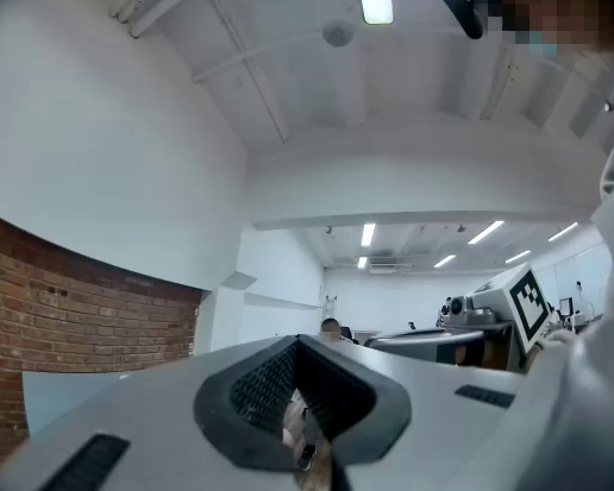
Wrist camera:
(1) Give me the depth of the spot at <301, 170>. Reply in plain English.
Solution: It's 1.82 metres away.
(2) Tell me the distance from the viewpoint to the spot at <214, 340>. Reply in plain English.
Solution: I'd say 1.34 metres.
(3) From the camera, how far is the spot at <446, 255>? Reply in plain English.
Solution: Around 4.60 metres.
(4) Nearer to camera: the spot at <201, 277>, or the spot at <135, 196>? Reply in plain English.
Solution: The spot at <135, 196>, it seems.
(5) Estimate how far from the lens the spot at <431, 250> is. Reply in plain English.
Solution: I'd say 4.61 metres.
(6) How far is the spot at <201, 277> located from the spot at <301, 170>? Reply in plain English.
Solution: Roughly 1.43 metres in a straight line.
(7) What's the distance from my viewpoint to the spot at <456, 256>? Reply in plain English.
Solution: Close to 4.63 metres.
